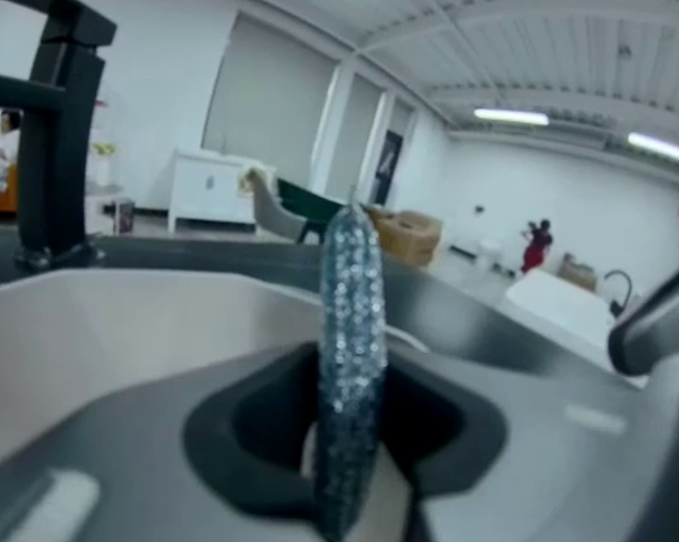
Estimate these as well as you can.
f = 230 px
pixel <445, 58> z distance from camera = 219.2 centimeters.
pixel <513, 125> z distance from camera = 321.6 centimeters.
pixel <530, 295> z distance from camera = 107.0 centimeters.
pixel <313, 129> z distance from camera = 287.0 centimeters.
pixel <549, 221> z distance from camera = 311.9 centimeters.
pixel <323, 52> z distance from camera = 229.6 centimeters.
